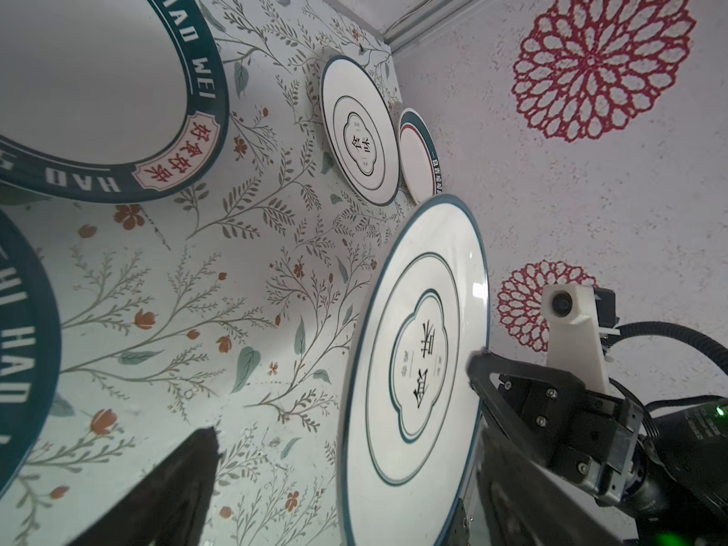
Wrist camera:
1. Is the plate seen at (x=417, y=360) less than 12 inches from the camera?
yes
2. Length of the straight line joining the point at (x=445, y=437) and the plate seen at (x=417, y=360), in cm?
It comes to 7.7 centimetres.
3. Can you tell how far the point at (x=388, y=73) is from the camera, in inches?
That's 20.8 inches.
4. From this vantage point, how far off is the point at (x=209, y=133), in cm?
Roughly 21.4 centimetres from the viewpoint.
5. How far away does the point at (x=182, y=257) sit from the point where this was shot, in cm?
It's roughly 20.2 centimetres from the lens.
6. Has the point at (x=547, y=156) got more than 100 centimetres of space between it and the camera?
no
